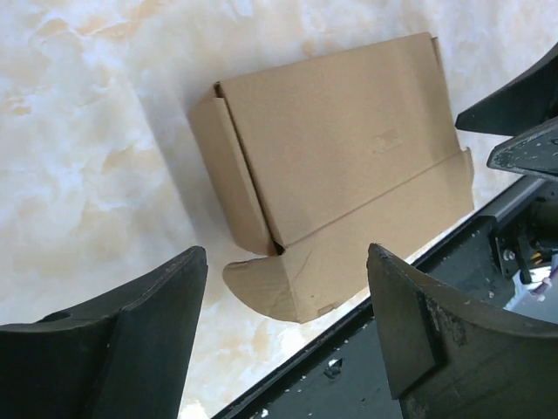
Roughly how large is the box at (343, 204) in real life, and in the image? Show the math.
Physical span ≈ 13.9 cm
Edges: (307, 59), (364, 287)
Span in pixels = sqrt((364 - 307)^2 + (287 - 59)^2) = 235 px
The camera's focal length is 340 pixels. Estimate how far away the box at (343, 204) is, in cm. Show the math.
Depth = focal length * physical span / span in pixels = 340 * 13.9 / 235 = 20.1 cm
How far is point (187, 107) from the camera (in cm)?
20.8
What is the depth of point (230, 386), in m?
0.236
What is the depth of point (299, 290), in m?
0.188
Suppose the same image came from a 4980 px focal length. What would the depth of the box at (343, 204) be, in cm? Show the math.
Depth = focal length * physical span / span in pixels = 4980 * 13.9 / 235 = 294.6 cm
